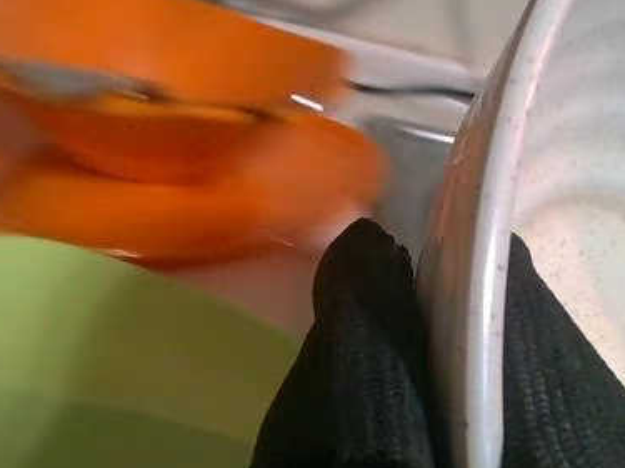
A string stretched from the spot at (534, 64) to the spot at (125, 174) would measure 265 mm.
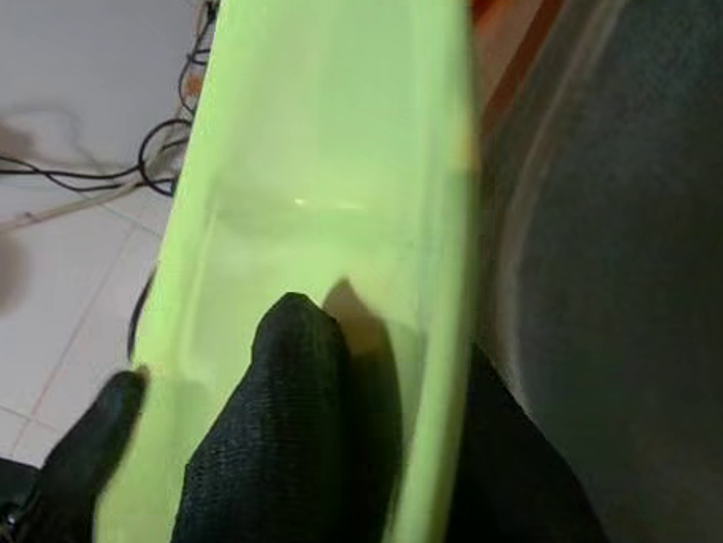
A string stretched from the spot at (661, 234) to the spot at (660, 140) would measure 29 mm.
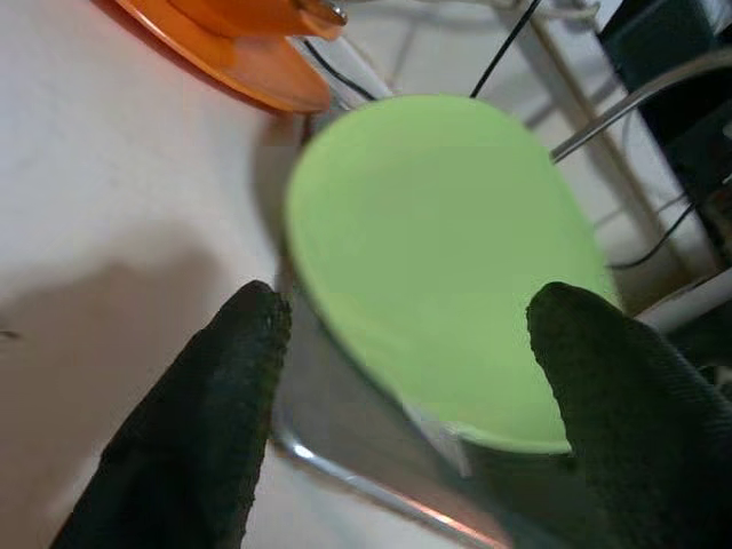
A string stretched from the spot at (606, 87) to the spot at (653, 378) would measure 549 mm.
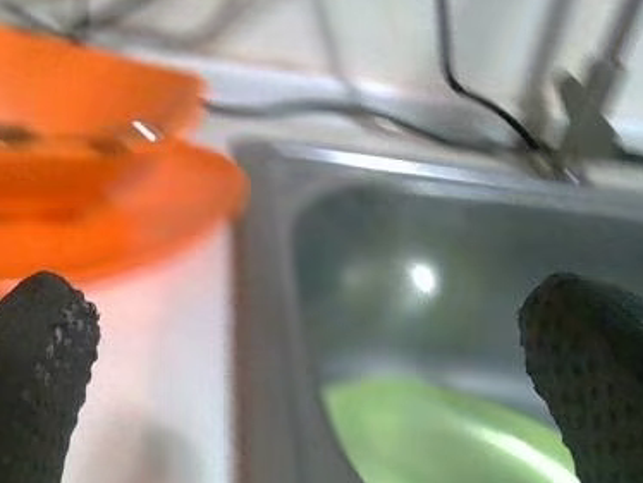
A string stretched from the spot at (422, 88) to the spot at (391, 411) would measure 256 mm.
